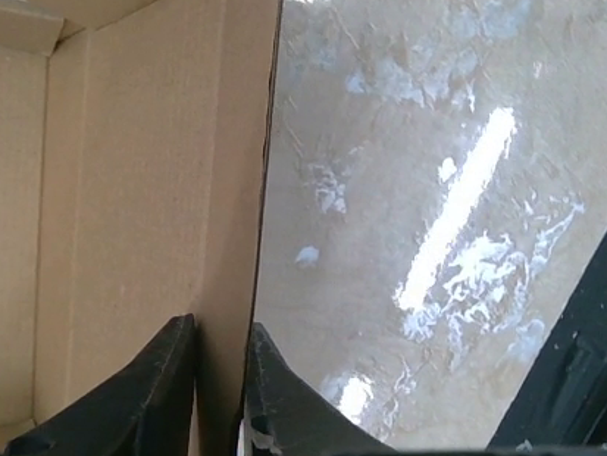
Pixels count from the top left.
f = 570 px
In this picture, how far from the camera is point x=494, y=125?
252 mm or so.
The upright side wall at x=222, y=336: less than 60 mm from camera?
No
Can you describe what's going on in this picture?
Dark gripper fingers are positioned on either side of a brown cardboard wall, which looks like part of an open box. Beside it is a shiny, greyish-beige surface with whitish scuffs and bright reflections. Something dark is visible at the lower right edge.
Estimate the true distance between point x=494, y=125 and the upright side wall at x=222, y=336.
I get 175 mm.
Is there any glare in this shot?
Yes, bright reflections on the shiny surface
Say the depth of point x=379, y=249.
Depth: 253 mm.
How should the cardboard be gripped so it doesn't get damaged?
Gently, without crushing the wall
